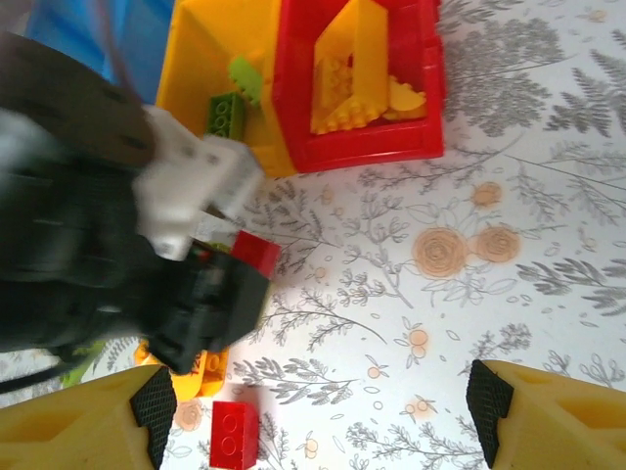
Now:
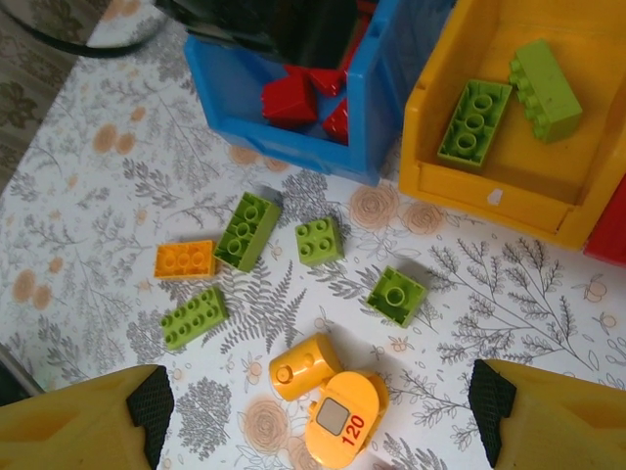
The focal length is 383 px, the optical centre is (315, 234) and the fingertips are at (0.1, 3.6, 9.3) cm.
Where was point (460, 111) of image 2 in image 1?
[212, 117]
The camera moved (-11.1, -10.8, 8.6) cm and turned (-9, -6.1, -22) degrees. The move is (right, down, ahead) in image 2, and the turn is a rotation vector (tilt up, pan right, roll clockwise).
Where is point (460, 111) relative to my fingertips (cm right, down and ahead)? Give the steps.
Same point in image 1: (212, 117)
Lens distortion: small
With the camera's turn undone = (212, 117) rotated by (9, 6.1, 22) degrees = (313, 27)
Disparity in x = 313 - 460 = -147 px
Pixels from centre = 313 - 315 = -2 px
Depth = (focal length · move right - pixels from centre · move ahead) / disparity = (383 · (-11.1) - (-2) · 8.6) / (-147) = (-4251.3 - (-17.2)) / (-147) = -4234.1 / (-147) = 28.8 cm
Right of the camera ≈ 10.9 cm
Down from the camera ≈ -9.4 cm
From the fingertips = (right, down, depth) - fingertips = (10.9, -9.4, 28.8) - (0.1, 3.6, 9.3) = (10.8, -13.0, 19.5) cm
Between the fingers? no
